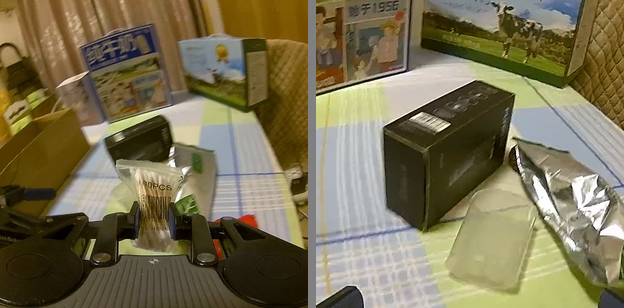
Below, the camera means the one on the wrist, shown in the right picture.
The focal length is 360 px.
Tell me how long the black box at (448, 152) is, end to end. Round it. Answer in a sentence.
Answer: The maximum extent of the black box at (448, 152) is roughly 0.14 m.
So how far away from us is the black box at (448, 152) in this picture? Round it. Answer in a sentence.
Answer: The distance from the camera to the black box at (448, 152) is 0.26 m.
